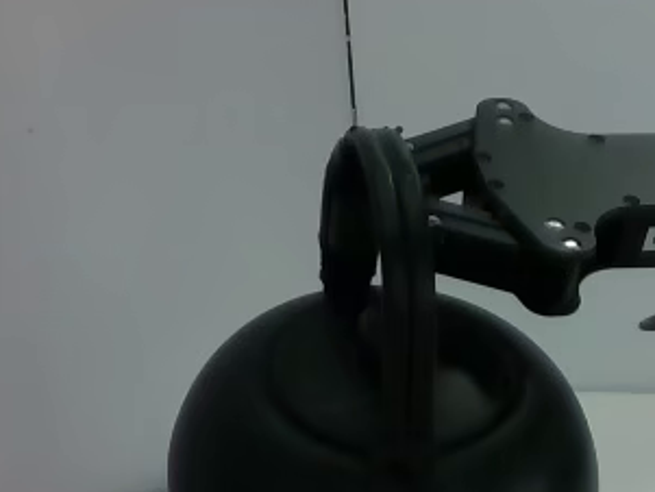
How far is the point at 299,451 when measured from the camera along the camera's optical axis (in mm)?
323

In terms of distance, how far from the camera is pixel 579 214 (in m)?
0.36

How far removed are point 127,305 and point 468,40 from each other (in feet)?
1.05

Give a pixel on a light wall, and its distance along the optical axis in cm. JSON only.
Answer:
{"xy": [59, 153], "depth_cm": 68.4}

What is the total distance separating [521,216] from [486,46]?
56.4 cm

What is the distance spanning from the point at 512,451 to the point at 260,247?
0.53m

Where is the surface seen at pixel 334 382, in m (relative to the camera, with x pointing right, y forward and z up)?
(0.002, 0.334, -0.034)

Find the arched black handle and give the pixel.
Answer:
(373, 227)

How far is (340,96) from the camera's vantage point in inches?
36.68

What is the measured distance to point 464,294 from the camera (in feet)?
3.10

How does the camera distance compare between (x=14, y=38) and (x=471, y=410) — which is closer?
(x=471, y=410)

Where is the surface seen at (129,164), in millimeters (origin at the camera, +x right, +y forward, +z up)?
(-109, 731, 45)

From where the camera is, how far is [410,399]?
0.32m

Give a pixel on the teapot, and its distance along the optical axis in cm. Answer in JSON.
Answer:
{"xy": [381, 490], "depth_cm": 31.5}

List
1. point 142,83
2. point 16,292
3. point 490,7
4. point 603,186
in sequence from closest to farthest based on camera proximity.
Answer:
point 603,186, point 16,292, point 142,83, point 490,7

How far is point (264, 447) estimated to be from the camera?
1.071 ft

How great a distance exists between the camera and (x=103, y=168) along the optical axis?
712 millimetres

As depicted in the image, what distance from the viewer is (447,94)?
91.7cm

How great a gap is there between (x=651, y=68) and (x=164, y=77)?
31.1 cm
